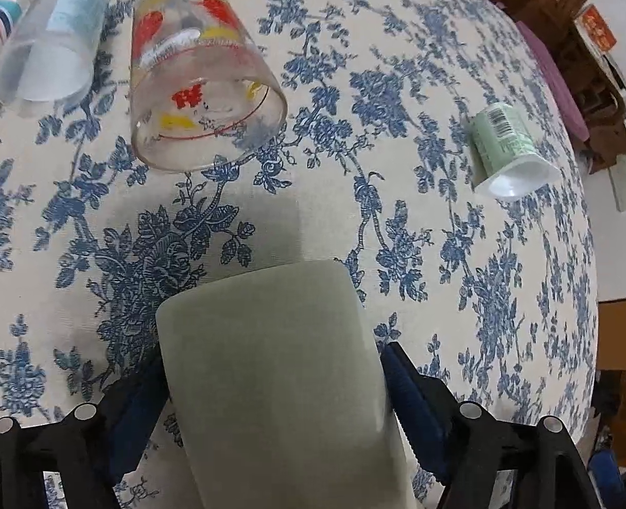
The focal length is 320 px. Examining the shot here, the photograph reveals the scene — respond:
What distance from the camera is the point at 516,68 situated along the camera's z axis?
347 mm

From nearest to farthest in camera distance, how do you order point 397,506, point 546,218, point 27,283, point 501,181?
point 397,506 < point 27,283 < point 501,181 < point 546,218

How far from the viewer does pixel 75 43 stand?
9.2 cm

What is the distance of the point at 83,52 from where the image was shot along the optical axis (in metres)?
0.100

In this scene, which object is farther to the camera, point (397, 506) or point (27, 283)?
point (27, 283)

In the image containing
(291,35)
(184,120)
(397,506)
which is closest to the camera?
(397,506)

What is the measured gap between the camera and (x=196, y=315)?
9.0cm

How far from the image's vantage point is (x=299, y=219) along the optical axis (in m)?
0.161

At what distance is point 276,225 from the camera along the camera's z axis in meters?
0.156

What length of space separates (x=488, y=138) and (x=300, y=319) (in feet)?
0.697

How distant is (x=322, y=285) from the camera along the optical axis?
97mm

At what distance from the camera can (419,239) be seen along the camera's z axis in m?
0.190

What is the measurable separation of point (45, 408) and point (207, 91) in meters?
0.184

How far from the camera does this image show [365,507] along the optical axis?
0.248ft

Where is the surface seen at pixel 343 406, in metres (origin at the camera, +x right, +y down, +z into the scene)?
(0.010, 0.044, 0.085)

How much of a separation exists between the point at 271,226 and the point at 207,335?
0.254 feet

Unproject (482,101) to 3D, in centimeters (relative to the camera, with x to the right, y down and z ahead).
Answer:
(17.8, -15.6, 26.4)

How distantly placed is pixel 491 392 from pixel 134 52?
306mm

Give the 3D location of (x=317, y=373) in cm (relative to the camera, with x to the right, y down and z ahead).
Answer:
(0.2, 3.4, 8.7)

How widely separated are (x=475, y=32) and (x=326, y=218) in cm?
39.7

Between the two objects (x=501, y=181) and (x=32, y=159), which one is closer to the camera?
(x=32, y=159)

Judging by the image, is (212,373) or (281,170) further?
(281,170)

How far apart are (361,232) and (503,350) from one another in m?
0.157
